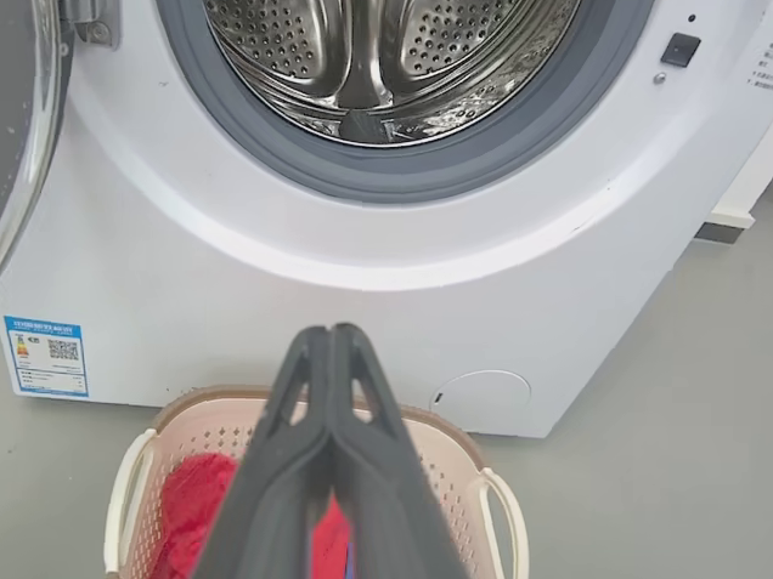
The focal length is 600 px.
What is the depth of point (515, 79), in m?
0.497
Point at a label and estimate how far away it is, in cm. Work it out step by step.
Location: (46, 341)
Opposite edges: (12, 356), (83, 356)
Apparent size = 83 - 12 = 71 px
True size ≈ 6.9 cm
Depth = focal length · true size / apparent size = 600 · 6.9 / 71 = 58.3 cm
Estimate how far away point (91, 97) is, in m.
0.430
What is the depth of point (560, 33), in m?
0.455
